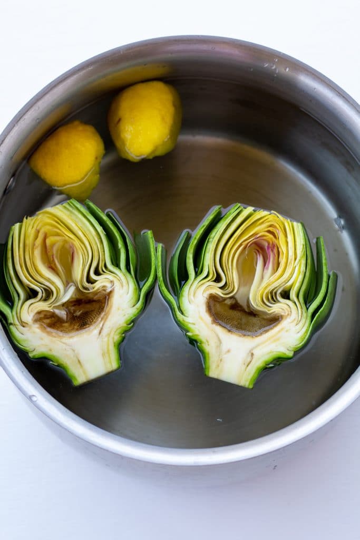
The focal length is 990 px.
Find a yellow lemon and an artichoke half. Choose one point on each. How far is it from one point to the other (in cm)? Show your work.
Yellow lemon: at (145, 120), depth ≈ 58.2 cm
Artichoke half: at (247, 290), depth ≈ 57.0 cm
Difference across the image ≈ 11.6 cm
Depth difference = 58.2 - 57.0 = 1.2 cm
Total distance = √(difference across the image² + depth difference²) = √(11.6² + 1.2²) = 11.7 cm
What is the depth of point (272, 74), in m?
0.572
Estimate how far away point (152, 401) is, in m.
0.587
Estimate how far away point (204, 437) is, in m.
0.578
